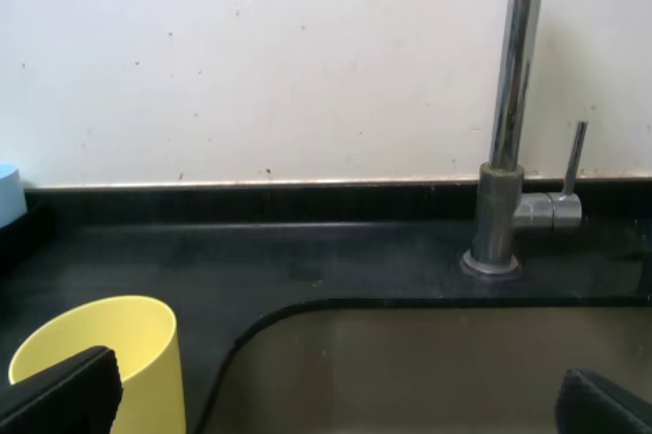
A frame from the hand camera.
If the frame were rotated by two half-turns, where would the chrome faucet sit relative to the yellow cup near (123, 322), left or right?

Right

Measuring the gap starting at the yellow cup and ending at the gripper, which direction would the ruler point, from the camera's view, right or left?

Right

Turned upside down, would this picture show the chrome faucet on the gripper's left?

Yes

